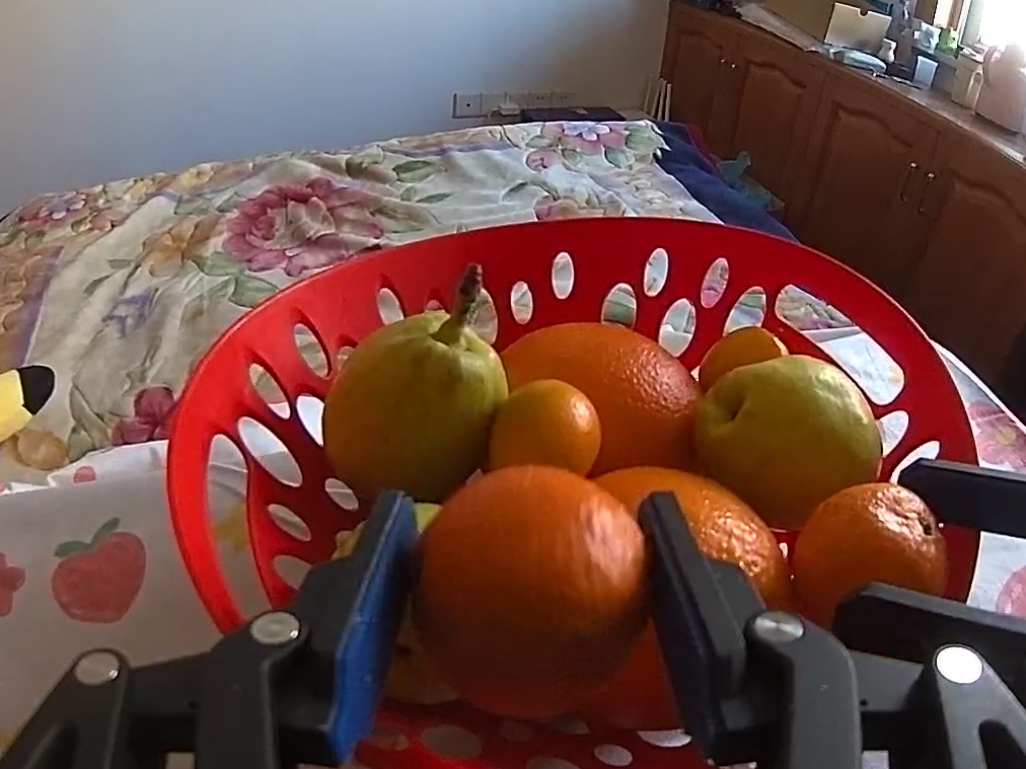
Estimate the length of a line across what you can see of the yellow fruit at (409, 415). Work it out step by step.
True span ~ 6.2 cm
Edge pixels: (333, 466), (497, 357)
Span in the image = sqrt((497 - 333)**2 + (466 - 357)**2) = 197 px
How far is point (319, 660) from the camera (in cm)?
7.3
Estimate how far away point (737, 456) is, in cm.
17.7
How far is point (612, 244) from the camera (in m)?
0.273
